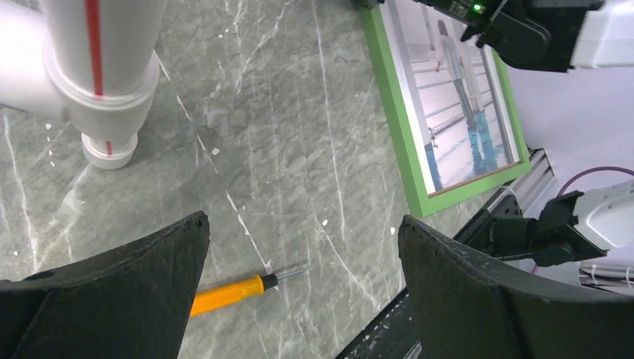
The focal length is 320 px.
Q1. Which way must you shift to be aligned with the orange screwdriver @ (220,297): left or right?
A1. left

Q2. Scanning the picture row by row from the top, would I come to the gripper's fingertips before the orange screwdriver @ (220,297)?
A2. yes

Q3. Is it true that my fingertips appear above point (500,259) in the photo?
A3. yes

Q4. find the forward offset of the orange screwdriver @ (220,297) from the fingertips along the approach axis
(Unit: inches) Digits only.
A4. 0.7

